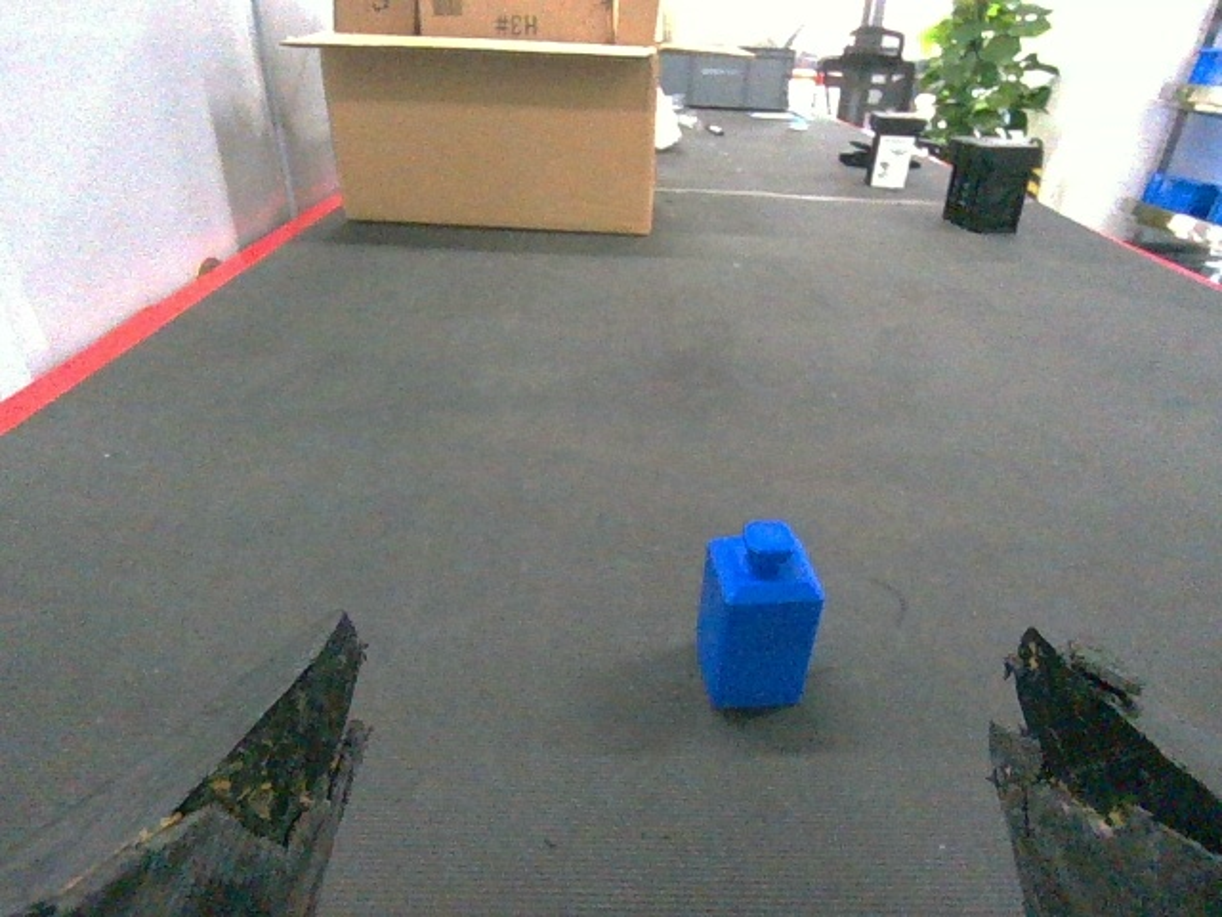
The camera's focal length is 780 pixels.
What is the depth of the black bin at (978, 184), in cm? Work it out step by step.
Physical size ≈ 11.9 cm
Opposite edges: (952, 182), (1026, 188)
Size in the image = √((1026 - 952)² + (188 - 182)²) = 74 px
Depth = focal length · physical size / size in the image = 780 · 11.9 / 74 = 125.4 cm
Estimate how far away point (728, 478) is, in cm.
55.2
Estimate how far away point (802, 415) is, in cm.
64.7
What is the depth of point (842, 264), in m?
1.061
